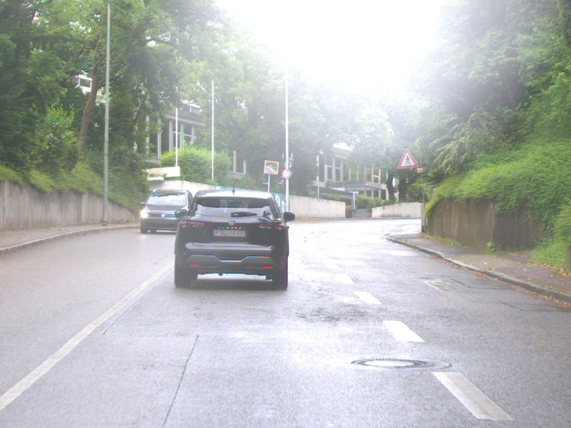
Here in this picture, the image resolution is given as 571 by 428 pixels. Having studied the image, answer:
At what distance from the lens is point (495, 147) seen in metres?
47.4

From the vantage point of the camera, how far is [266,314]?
21.5 m

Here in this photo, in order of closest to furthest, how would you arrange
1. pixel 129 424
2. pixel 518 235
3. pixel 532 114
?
pixel 129 424 < pixel 518 235 < pixel 532 114

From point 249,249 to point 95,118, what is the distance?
174 feet

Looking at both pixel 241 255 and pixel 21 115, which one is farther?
pixel 21 115

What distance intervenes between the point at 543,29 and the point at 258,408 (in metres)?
37.0

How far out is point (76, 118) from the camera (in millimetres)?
64718

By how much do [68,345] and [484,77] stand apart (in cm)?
3336

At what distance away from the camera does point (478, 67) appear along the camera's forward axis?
159 feet

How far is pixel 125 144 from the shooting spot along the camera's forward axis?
7873 cm

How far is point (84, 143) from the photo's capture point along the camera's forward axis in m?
65.2

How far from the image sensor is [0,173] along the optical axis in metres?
50.8

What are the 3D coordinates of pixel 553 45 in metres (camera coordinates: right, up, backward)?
(7.77, 4.85, -47.86)

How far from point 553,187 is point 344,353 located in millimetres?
26465

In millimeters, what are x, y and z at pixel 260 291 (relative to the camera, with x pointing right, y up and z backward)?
(-396, -1213, -25885)

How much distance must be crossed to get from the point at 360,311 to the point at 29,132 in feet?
103

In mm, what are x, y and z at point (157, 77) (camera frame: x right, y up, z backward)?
(-5905, 6281, -76113)

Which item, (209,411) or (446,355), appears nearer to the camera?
(209,411)

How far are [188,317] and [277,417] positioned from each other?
29.8ft

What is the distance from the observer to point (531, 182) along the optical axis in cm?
4249

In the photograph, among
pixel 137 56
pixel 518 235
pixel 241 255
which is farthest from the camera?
pixel 137 56

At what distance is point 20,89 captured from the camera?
52.4m

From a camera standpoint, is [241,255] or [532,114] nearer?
[241,255]
